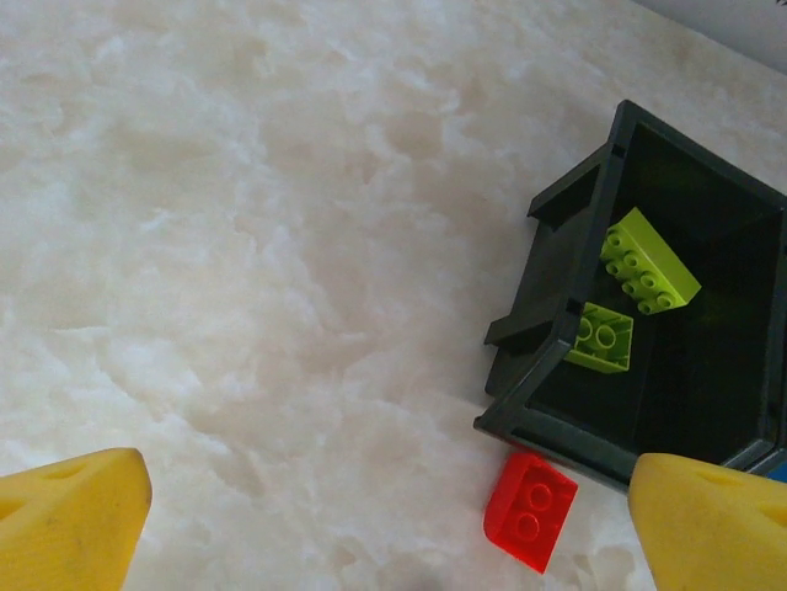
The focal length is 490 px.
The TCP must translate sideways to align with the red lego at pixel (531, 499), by 7.3 cm to the right.
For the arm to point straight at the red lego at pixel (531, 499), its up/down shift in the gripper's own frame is 12.7 cm down.
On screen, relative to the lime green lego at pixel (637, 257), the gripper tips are lower.
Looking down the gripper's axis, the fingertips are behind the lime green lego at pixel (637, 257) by 20.2 cm.
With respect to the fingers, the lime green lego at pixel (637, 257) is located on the right.
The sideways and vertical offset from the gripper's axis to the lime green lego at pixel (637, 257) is 14.9 cm to the right and 3.2 cm down.
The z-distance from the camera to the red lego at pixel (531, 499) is 24.5 cm.
